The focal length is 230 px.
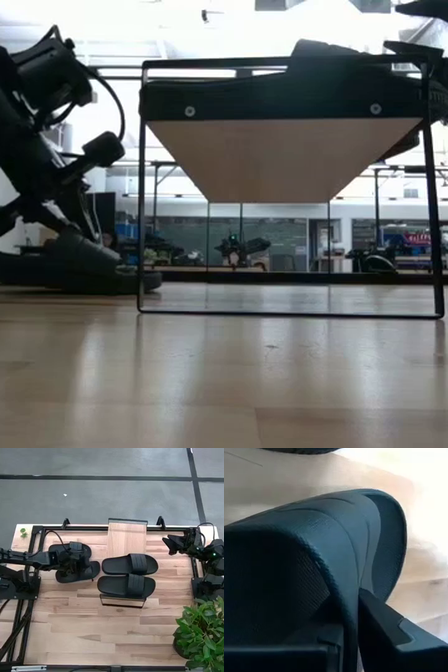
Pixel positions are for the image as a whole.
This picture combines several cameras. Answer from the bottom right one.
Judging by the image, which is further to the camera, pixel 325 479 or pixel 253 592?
pixel 325 479

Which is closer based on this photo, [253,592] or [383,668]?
[383,668]

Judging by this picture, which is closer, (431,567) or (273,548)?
(273,548)

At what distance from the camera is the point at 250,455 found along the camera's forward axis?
0.111 metres

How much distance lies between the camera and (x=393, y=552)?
17.6 centimetres

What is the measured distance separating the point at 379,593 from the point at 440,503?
0.386ft

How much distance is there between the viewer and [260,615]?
0.385ft

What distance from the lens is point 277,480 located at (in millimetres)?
122

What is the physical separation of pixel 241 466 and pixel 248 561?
4.6 centimetres

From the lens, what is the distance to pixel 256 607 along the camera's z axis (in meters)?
0.116

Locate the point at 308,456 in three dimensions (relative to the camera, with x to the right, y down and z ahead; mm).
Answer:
(-16, -58, 131)

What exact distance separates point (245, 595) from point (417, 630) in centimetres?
8.2

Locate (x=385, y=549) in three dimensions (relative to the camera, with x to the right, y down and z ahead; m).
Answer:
(0.036, -0.007, 0.172)

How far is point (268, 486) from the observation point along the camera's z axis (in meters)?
0.119

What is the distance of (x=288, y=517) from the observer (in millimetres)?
95

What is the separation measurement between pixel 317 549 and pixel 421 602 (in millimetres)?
185

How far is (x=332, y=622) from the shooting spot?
7.1cm
